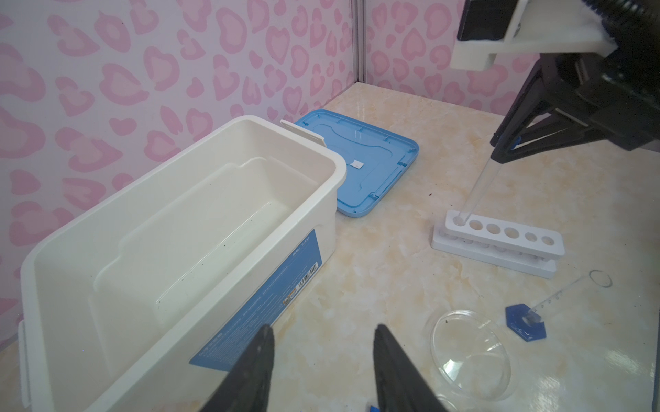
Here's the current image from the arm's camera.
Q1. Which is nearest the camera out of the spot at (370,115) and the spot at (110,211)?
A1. the spot at (110,211)

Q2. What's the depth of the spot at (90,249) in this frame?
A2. about 30.0 centimetres

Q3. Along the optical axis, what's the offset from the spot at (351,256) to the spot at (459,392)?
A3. about -12.5 centimetres

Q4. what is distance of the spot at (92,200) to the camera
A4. about 42.2 centimetres

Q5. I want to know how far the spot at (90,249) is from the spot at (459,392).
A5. about 48.5 centimetres

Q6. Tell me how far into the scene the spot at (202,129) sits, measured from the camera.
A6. about 51.5 centimetres

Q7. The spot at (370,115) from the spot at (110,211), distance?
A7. about 58.8 centimetres

